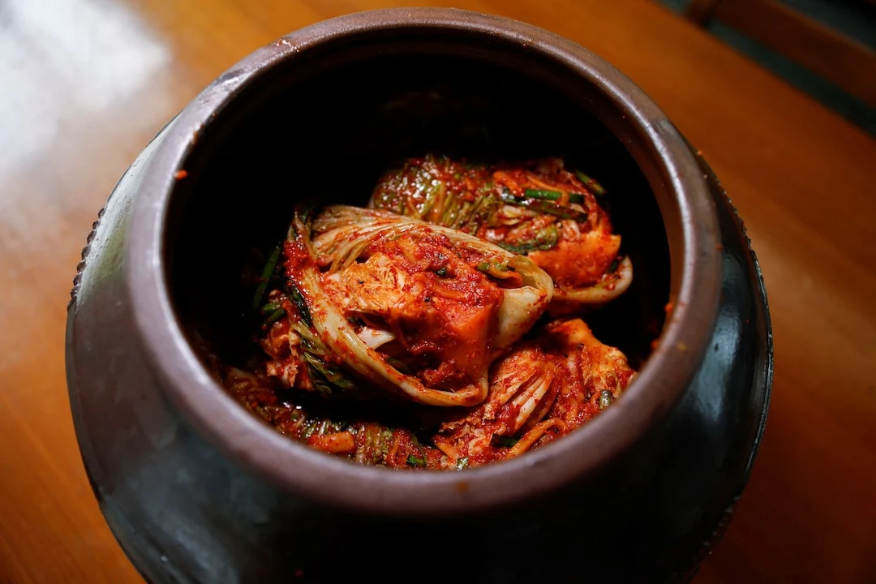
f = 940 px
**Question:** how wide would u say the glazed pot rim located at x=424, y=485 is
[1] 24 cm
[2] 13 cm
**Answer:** 1

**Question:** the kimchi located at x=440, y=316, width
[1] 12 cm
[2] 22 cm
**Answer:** 2

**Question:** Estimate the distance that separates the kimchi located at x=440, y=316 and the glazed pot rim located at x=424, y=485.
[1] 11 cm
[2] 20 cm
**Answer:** 1

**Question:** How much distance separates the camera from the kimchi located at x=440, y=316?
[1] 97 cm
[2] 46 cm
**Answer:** 2

